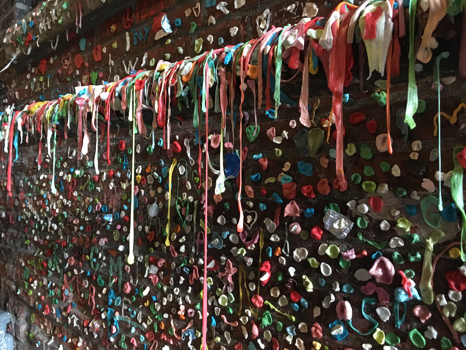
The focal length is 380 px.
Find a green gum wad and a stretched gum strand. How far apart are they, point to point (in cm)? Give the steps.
Green gum wad: pixel (430, 216), depth: about 65.1 cm
Stretched gum strand: pixel (437, 303), depth: about 64.9 cm
Offset across the image: about 14.8 cm
Depth offset = 65.1 - 64.9 = 0.2 cm
Straight-line distance = sqrt(offset across the image^2 + depth offset^2) = sqrt(14.8^2 + 0.2^2) = 14.8 cm
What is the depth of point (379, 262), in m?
0.694
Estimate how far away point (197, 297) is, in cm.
96.3
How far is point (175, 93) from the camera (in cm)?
65.0
